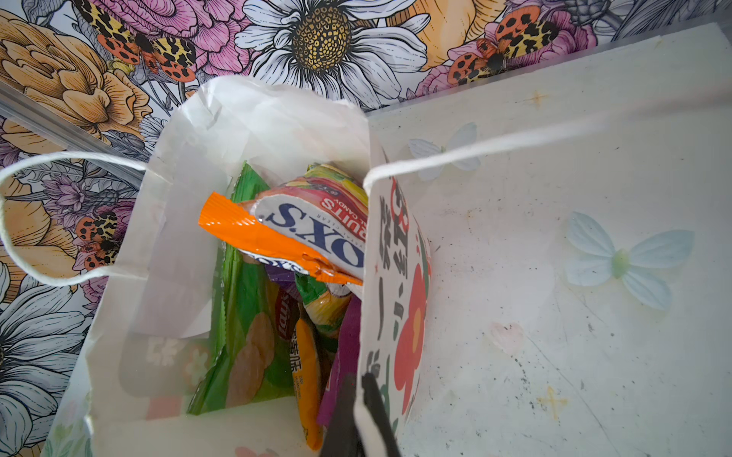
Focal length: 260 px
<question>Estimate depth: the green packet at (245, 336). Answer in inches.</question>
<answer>7.7 in</answer>
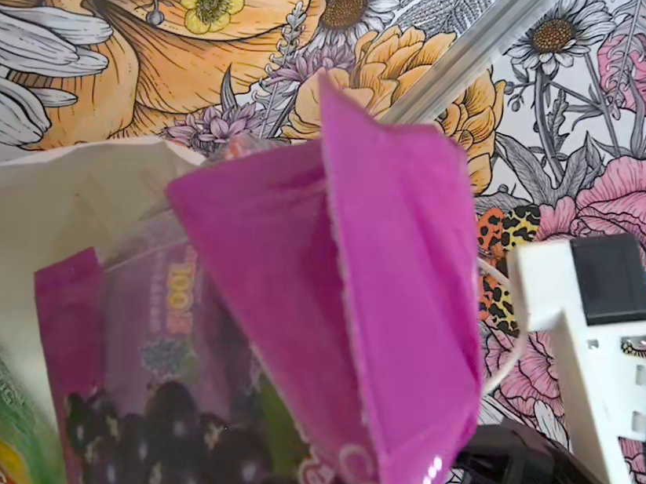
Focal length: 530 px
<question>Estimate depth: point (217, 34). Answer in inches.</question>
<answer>20.0 in</answer>
